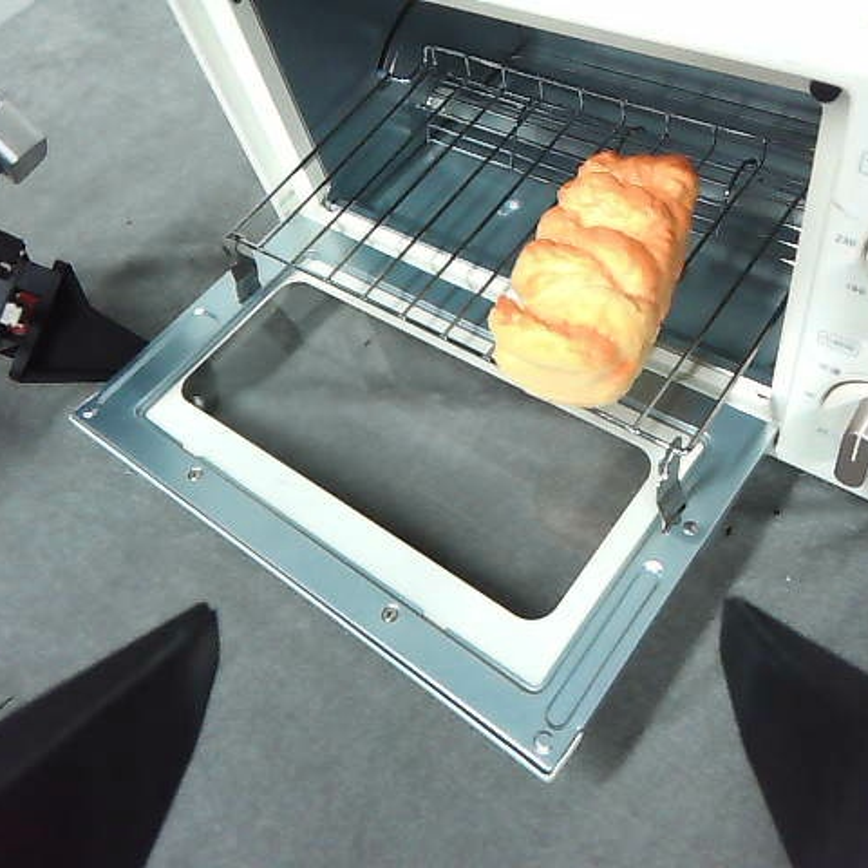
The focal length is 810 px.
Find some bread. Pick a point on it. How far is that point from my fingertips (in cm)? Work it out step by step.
Where the fingertips would meet: at (474, 627), depth ~ 12.3 cm
Bread: at (584, 308), depth ~ 28.2 cm
Forward = object depth - fingertip depth = 28.2 - 12.3 = 15.9 cm
Right of the fingertips ~ 3.9 cm
Down from the fingertips ~ -7.2 cm
Distance = sqrt(forward**2 + right**2 + down**2) = sqrt(15.9**2 + 3.9**2 + (-7.2)**2) = 17.9 cm
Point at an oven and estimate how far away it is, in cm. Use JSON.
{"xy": [500, 537], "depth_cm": 37.9}
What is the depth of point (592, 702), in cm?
29.5
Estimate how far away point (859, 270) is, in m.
0.24
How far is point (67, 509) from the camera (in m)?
0.44
